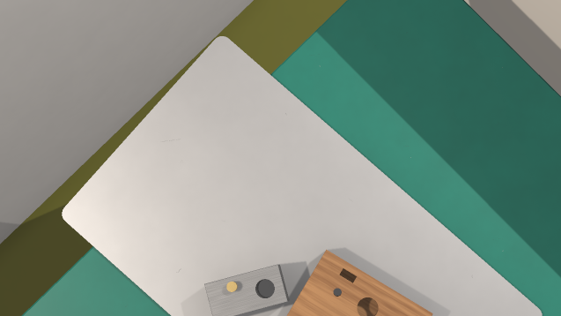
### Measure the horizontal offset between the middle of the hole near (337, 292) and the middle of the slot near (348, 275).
Roughly 2 centimetres.

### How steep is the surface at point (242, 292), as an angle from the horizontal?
Roughly 1°.

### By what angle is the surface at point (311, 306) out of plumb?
Roughly 90°.

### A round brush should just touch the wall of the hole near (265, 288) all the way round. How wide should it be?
Roughly 2 centimetres.

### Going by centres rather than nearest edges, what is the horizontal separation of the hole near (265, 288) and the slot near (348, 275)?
Roughly 10 centimetres.

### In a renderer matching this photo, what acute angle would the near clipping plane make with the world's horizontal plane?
Roughly 8°.

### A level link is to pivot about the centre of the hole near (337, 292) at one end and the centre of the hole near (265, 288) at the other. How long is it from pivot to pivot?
Roughly 8 centimetres.

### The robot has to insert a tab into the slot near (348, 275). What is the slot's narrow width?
Roughly 1 centimetre.

